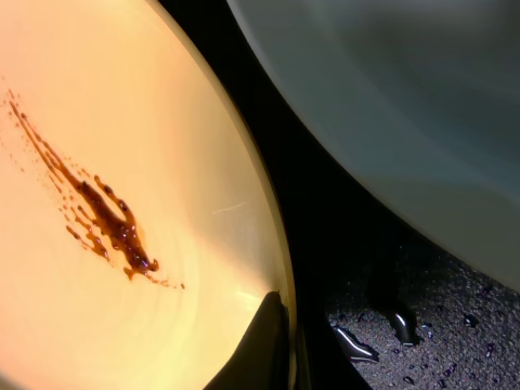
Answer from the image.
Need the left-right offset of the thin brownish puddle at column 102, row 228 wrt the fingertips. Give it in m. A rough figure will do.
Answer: Looks like 0.06 m left.
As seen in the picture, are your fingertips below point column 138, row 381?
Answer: No.
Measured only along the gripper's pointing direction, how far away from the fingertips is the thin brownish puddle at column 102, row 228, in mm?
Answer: 19 mm.
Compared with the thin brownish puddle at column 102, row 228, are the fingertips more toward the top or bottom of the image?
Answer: The fingertips are nearer the bottom of the image than the thin brownish puddle at column 102, row 228.
